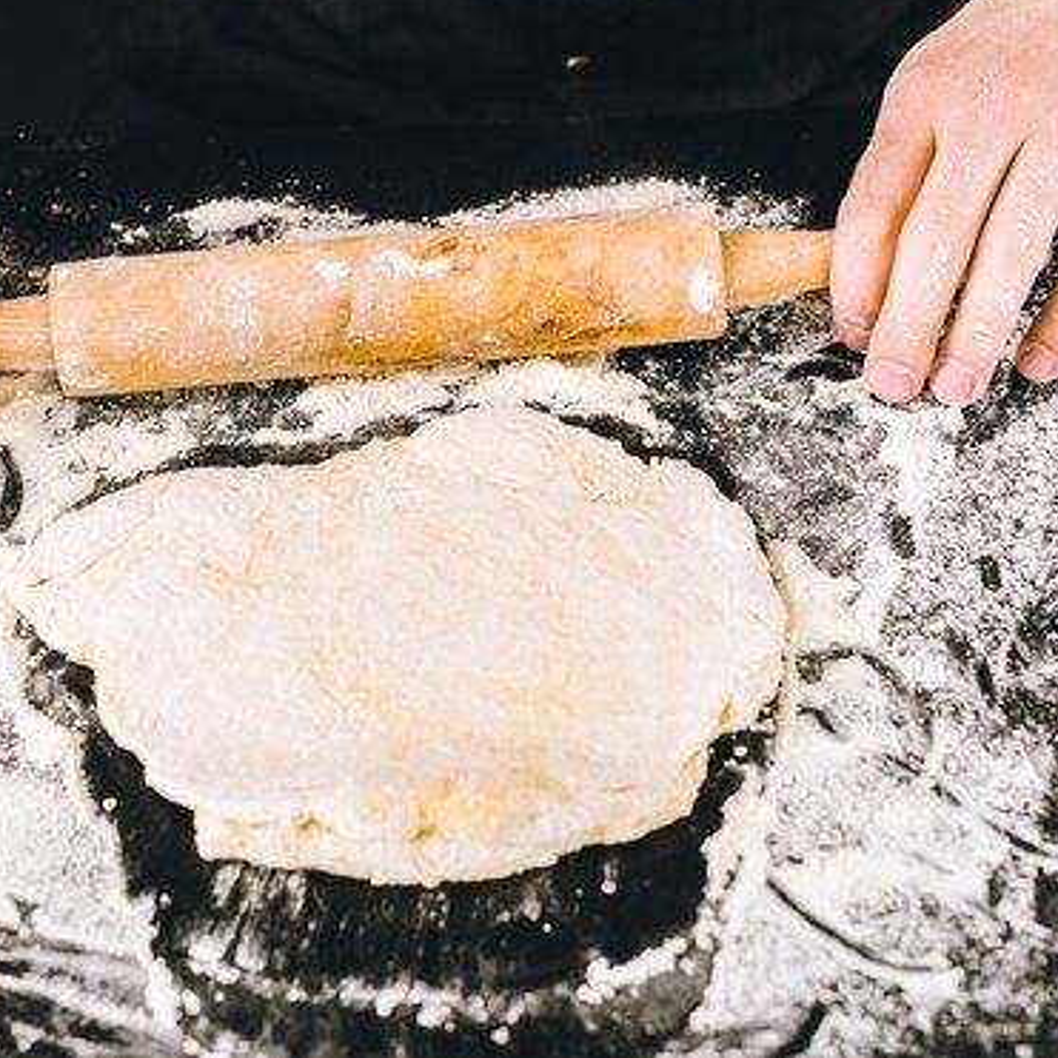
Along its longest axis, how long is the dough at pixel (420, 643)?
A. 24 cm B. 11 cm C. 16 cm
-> A. 24 cm
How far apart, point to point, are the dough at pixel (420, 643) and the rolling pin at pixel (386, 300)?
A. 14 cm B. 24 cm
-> A. 14 cm
